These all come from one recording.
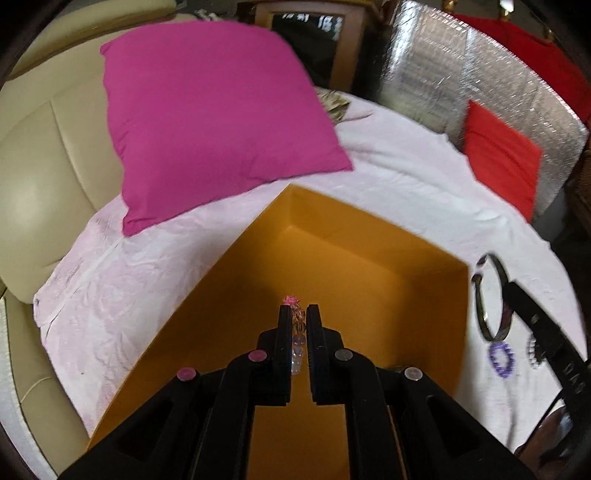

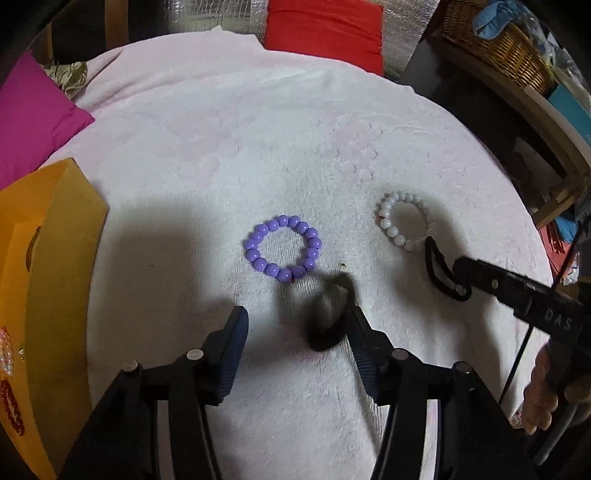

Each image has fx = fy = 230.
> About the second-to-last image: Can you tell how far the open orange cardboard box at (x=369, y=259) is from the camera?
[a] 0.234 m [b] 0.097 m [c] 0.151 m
a
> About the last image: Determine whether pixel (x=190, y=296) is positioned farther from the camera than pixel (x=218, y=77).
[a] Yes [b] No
b
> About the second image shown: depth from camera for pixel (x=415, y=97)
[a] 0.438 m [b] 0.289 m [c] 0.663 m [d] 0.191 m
a
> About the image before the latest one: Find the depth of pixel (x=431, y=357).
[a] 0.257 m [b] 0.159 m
b
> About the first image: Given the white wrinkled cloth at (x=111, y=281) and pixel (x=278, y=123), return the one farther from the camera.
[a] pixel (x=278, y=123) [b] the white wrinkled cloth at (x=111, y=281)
a
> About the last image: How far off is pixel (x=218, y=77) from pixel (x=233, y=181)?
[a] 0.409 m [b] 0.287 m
b
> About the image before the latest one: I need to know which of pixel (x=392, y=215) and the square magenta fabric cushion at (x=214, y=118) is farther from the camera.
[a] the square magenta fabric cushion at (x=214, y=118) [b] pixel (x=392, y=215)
b
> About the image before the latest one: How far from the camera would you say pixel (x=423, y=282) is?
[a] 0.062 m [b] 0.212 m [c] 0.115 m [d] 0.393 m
b
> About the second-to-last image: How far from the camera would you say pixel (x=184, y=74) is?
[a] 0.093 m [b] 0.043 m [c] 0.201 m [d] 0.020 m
c
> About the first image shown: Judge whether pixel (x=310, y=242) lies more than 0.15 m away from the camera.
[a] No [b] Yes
b
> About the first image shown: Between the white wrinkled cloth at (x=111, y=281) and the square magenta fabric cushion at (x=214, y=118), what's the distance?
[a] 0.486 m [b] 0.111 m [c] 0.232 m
c
